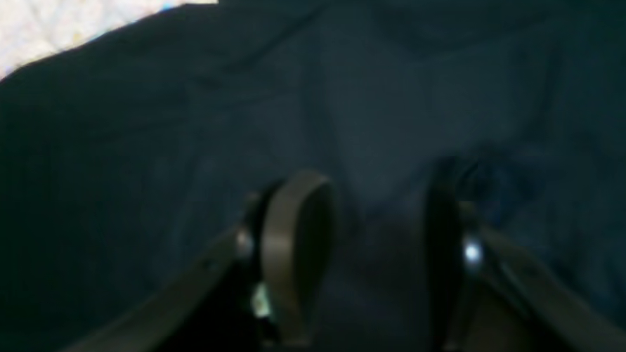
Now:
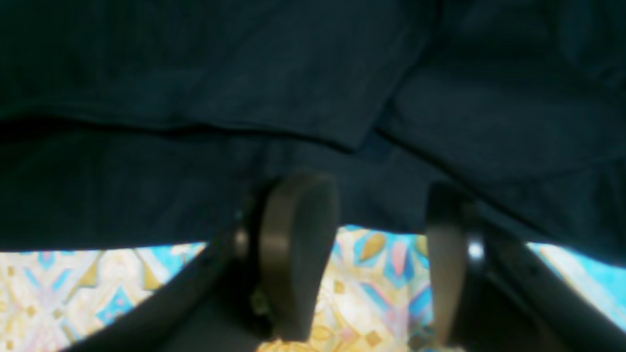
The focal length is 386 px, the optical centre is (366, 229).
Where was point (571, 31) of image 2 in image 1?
[593, 286]
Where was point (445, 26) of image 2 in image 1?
hidden
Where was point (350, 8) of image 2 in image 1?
[384, 246]
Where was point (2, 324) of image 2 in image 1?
out of view
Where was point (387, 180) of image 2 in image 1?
out of view
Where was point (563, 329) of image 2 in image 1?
on the gripper
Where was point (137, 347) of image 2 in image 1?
on the gripper
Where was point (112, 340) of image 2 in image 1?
on the gripper
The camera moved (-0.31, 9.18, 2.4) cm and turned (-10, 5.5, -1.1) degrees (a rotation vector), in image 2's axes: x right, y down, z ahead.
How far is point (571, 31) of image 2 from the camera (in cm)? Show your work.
Match in image 1: (593, 286)
Lens distortion: small
Corrected for the turn = (593, 286) rotated by (10, -5.5, 1.1) degrees = (543, 221)
Parallax in y = 221 - 31 = 190 px
Pixels from centre = 221 - 229 = -8 px
Depth = (focal length · move down - pixels from centre · move ahead) / parallax = (386 · 9.18 - (-8) · 2.4) / 190 = (3543.48 - (-19.2)) / 190 = 3562.68 / 190 = 18.8 cm
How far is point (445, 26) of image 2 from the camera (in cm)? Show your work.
Match in image 1: hidden, so can't triangulate
Depth ≈ 20.1 cm
